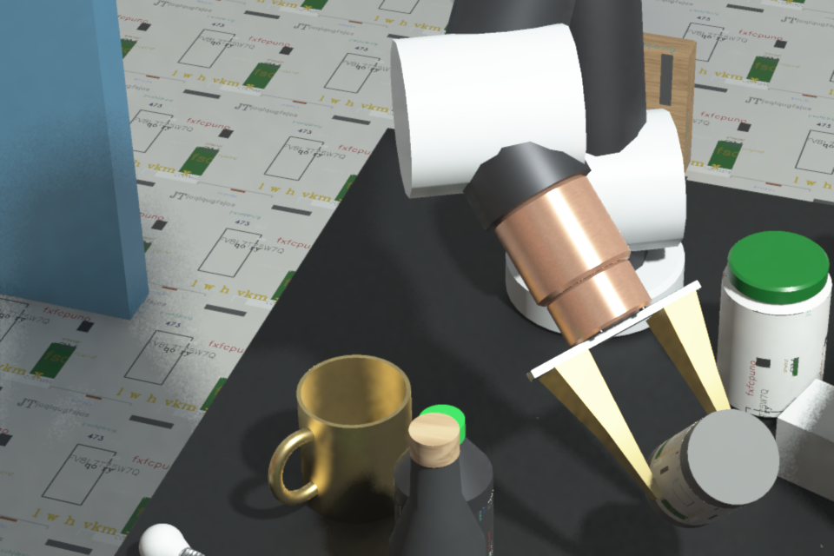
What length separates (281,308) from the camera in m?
1.95

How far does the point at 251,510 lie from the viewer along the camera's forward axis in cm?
176.3

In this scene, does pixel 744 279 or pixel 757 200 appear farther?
pixel 757 200

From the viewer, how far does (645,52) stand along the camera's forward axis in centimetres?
337.7

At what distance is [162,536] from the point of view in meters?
1.70

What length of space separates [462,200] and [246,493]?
1.283 ft

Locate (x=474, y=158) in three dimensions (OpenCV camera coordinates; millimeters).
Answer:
(38, -78, 1619)

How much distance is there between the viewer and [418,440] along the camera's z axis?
4.808ft

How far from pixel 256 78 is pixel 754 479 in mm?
2236

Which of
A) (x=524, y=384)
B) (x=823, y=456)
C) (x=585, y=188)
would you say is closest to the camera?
(x=585, y=188)

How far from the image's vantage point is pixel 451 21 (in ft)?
5.50

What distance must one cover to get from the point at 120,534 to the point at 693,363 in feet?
4.66

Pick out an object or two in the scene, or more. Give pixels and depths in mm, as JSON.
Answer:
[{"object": "jar", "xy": [772, 321], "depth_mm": 1768}, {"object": "mug", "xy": [347, 453], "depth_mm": 1709}]

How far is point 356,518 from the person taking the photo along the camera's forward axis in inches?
68.71

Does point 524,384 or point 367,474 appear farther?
point 524,384

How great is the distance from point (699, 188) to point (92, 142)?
3.975ft

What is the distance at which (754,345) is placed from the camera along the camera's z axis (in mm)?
1786

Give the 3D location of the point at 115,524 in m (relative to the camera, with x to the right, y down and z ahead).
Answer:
(-0.357, 0.291, 2.942)
